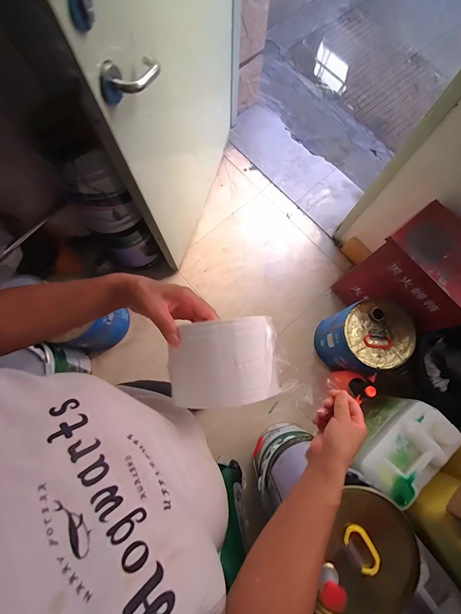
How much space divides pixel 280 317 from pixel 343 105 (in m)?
1.459

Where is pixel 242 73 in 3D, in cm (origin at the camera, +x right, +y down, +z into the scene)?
(6.0, -112.2, 133.3)

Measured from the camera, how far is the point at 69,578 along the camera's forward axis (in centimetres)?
15.9

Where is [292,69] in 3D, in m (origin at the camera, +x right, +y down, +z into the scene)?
(0.384, -1.482, 1.729)

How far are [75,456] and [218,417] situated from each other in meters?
1.023

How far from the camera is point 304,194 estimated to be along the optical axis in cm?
141.0

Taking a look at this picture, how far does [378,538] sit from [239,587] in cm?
55.3

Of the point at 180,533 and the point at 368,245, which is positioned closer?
the point at 180,533

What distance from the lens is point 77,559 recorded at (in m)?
0.168

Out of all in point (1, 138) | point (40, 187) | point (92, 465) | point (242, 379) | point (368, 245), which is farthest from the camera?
point (368, 245)

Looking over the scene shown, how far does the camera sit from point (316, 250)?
1358mm

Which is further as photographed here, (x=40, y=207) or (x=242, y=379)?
(x=40, y=207)

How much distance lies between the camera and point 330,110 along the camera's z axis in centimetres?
170.4

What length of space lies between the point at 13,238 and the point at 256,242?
941 mm

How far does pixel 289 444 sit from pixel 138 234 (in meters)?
0.875

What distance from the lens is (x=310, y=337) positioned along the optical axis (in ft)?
4.097

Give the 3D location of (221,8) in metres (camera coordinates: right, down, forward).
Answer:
(-0.032, -1.084, 1.008)

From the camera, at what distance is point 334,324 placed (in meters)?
1.071

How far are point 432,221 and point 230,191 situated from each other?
900mm

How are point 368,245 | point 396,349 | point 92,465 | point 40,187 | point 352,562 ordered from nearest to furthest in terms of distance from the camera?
point 92,465
point 352,562
point 40,187
point 396,349
point 368,245

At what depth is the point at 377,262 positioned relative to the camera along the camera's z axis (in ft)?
3.095

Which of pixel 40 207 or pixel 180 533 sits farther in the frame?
pixel 40 207

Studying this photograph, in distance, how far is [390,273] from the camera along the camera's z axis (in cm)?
91.4
